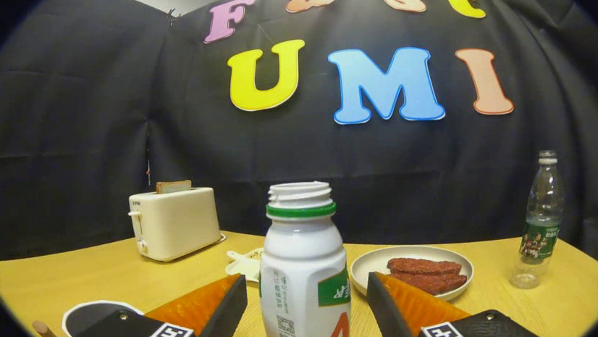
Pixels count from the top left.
* **larger camera distance the spot at pixel x=305, y=30 or the spot at pixel x=155, y=214:** spot at pixel x=305, y=30
* **the spot at pixel x=394, y=284 distance from viewpoint (millimeters):** 120
* **less depth (the spot at pixel x=411, y=278 vs the spot at pixel x=363, y=23):** spot at pixel x=411, y=278
* **distance from camera to the spot at pixel x=412, y=158 (millimeters):** 608
* **point-to-point distance the spot at pixel x=305, y=30–the spot at pixel x=363, y=23 (millimeters):** 204
* **spatial distance the spot at pixel x=411, y=278 to the spot at pixel x=479, y=128 (millimeters):** 558
